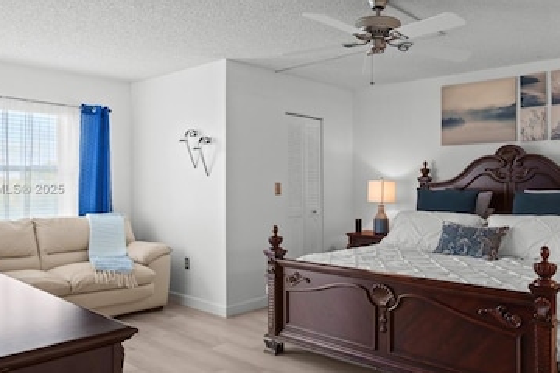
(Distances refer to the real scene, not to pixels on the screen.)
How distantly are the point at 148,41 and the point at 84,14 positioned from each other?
66 centimetres

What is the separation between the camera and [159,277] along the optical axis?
5.21m

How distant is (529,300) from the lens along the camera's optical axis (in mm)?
2372

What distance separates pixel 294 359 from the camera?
11.9 ft

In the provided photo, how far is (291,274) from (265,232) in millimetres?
1568

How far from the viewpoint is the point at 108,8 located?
361cm

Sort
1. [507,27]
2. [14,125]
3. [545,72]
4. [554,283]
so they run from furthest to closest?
[14,125] → [545,72] → [507,27] → [554,283]

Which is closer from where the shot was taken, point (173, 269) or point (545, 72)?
point (545, 72)

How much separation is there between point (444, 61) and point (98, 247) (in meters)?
3.84

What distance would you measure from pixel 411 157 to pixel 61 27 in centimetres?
349

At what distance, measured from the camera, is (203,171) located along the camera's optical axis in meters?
5.16

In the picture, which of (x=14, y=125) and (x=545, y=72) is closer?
(x=545, y=72)

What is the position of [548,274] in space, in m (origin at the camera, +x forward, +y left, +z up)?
(2.30, -1.31, -0.43)

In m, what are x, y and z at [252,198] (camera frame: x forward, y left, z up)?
(5.13, 0.25, -0.12)

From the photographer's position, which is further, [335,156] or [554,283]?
[335,156]

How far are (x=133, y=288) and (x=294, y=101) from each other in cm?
247

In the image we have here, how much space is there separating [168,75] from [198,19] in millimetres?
1998

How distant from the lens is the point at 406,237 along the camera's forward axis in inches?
176

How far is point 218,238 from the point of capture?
4.99m

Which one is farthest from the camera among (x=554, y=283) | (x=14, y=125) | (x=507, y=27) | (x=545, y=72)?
(x=14, y=125)

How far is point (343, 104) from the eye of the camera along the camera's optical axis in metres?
6.07

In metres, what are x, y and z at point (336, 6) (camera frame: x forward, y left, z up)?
(3.33, -0.38, 1.19)

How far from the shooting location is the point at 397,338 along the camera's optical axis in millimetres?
3007
